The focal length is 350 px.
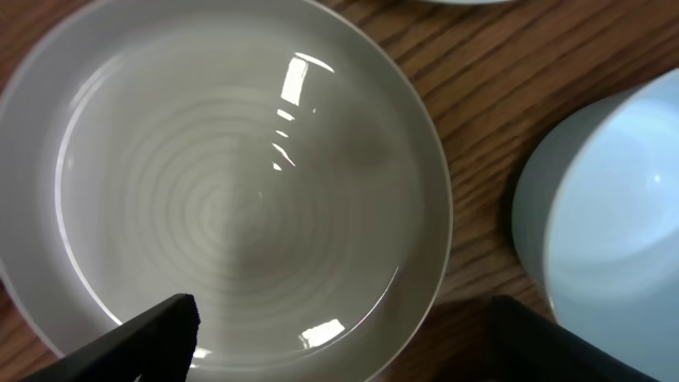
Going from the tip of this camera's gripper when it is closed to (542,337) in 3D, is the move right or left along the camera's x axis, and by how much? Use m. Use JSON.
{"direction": "right", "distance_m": 0.042}

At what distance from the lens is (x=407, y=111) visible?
0.494 feet

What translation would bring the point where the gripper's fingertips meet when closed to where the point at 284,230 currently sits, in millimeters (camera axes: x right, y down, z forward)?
(-24, -15, 67)

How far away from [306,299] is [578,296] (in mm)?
134

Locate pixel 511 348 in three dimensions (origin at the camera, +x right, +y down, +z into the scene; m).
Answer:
(0.042, 0.038, 0.081)

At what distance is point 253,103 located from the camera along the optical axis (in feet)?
0.494

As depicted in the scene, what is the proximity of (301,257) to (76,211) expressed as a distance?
0.107 metres

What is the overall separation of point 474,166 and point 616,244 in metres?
0.082

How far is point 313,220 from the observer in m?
0.161

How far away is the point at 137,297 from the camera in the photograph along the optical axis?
6.58 inches

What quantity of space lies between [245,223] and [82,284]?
0.285 ft

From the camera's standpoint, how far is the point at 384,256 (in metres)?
0.165

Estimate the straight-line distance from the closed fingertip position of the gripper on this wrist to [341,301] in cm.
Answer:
7.7

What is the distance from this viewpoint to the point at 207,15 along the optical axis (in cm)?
14.4

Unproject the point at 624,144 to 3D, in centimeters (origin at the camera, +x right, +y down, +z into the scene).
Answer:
(13.2, -2.0, 15.6)

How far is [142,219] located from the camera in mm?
160

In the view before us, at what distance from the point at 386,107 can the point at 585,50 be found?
0.090m

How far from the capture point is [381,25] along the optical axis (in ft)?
0.477

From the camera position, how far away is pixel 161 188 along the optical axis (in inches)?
6.19

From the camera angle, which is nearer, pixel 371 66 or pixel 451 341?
pixel 371 66

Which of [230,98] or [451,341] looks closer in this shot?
[230,98]

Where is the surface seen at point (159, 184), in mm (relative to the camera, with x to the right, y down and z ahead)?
(-81, -2, 157)

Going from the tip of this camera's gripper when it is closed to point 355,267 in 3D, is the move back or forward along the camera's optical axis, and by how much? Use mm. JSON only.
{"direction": "forward", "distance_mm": 71}

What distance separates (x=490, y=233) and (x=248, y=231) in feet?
0.376

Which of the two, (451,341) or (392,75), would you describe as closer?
(392,75)
